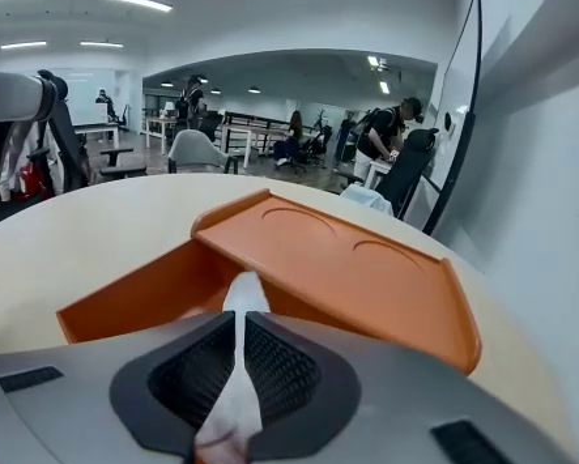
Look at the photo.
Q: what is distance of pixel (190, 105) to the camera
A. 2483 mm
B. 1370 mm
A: A
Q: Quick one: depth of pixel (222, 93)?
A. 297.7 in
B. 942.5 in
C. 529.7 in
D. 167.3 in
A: D
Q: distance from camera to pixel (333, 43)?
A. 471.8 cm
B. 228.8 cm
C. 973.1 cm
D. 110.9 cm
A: B
